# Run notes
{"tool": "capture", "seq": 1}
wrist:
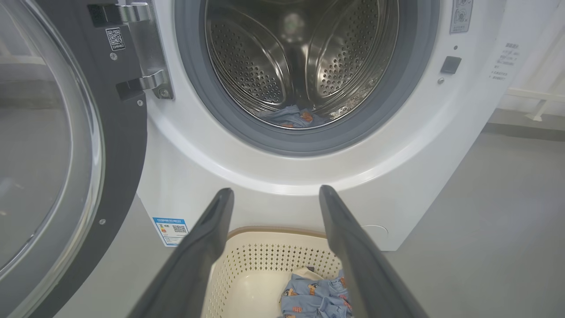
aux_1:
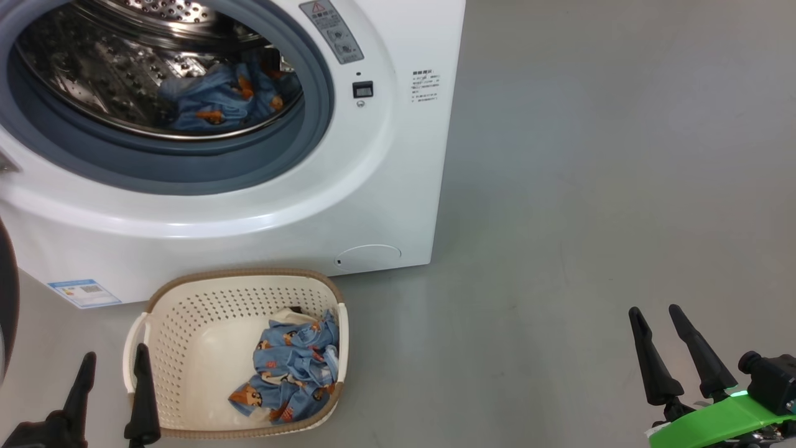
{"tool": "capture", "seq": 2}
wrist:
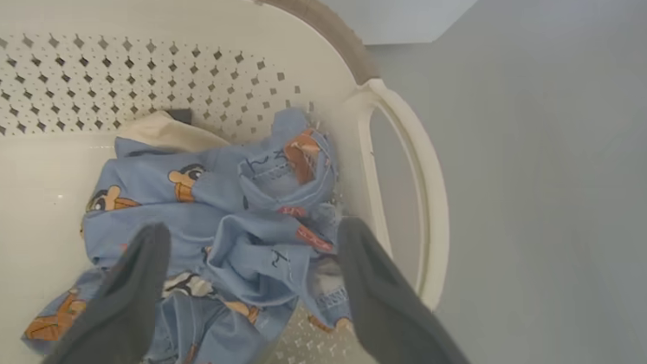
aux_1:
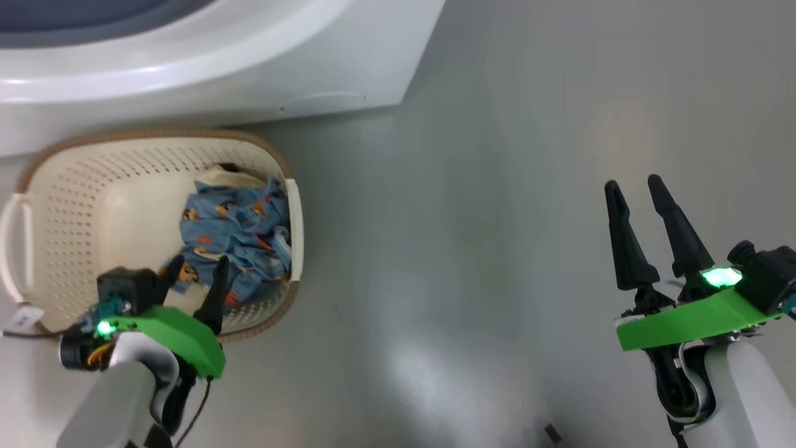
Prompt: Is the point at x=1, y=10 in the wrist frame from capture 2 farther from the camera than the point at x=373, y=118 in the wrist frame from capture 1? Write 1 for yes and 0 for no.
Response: 0

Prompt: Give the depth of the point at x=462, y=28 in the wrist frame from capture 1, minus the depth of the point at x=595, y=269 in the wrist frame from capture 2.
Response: -15.2 centimeters

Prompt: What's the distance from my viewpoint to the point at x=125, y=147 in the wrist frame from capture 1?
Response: ~25.7 centimeters

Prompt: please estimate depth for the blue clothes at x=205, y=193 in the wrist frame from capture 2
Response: ~23.7 centimeters

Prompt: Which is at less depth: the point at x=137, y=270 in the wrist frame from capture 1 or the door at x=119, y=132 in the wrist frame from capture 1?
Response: the door at x=119, y=132 in the wrist frame from capture 1

